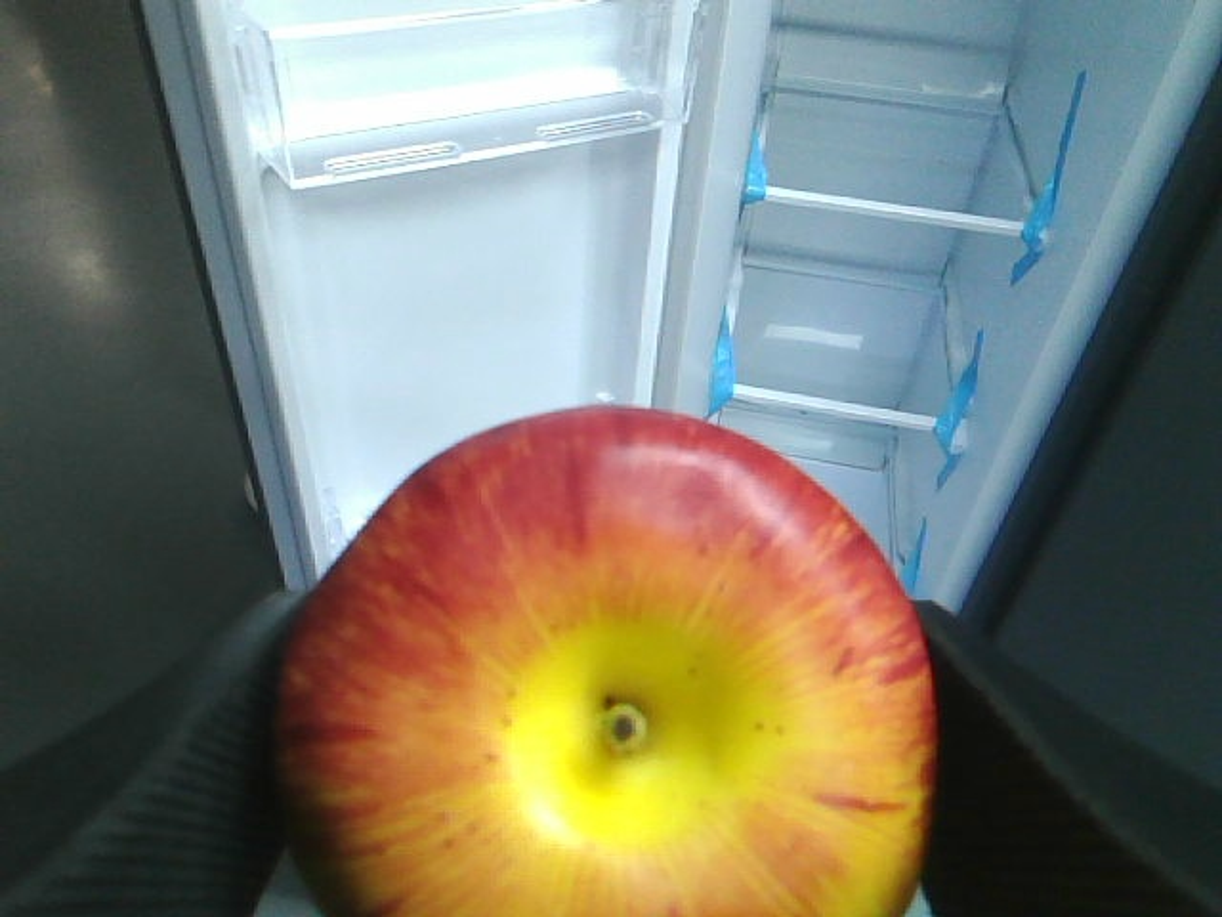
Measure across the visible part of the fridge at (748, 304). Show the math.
Real size ~ 72.7 cm
Edge pixels: (216, 304), (1106, 304)
Size in the image = 1106 - 216 = 890 px
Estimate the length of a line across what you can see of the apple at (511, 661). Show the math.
Real size ~ 6.5 cm
Edge pixels: (285, 661), (927, 661)
Size in the image = 927 - 285 = 642 px
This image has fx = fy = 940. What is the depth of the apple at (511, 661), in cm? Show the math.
Distance = focal length * real size / size in the image = 940 * 6.5 / 642 = 9.5 cm
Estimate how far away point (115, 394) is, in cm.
207.0
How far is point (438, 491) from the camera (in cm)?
9.8
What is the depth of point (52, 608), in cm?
162.8
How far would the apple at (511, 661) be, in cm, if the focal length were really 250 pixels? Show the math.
Distance = focal length * real size / size in the image = 250 * 6.5 / 642 = 2.5 cm
